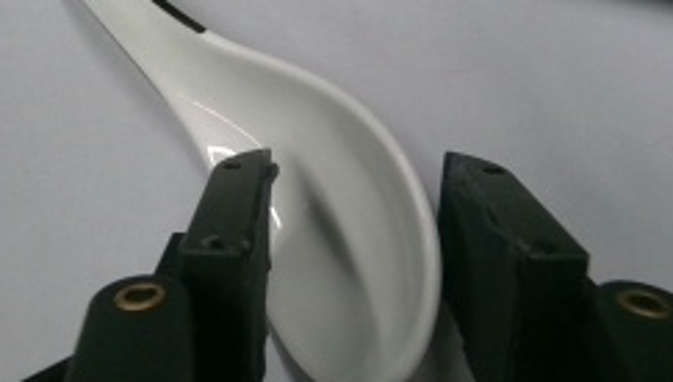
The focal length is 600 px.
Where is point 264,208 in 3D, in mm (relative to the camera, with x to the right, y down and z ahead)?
(-10, 2, 82)

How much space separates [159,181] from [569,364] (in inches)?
3.16

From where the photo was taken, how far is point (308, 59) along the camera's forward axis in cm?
12.6

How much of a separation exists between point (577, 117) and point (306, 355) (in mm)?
71

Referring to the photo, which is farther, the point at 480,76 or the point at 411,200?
the point at 480,76

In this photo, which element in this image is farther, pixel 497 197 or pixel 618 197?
pixel 618 197

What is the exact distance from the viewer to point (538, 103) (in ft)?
0.395

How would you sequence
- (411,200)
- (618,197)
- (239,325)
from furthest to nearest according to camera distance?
(618,197)
(411,200)
(239,325)

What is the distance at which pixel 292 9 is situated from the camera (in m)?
0.130

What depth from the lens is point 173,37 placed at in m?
0.106

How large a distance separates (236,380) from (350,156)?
0.131 ft

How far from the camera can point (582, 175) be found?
11.5cm

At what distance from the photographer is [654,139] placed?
0.117 m

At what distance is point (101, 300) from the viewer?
0.065m

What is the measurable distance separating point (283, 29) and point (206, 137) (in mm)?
39

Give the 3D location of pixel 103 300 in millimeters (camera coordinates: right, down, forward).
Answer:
(-25, 12, 65)

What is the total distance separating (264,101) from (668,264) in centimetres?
7.5

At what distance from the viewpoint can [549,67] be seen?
4.85 inches

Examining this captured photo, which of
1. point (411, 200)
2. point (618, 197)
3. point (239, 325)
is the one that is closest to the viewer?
point (239, 325)

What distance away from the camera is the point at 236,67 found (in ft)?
0.327

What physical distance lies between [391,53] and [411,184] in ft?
0.149

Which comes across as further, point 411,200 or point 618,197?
point 618,197

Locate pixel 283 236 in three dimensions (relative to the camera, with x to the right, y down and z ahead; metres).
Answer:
(-0.008, 0.007, 0.096)
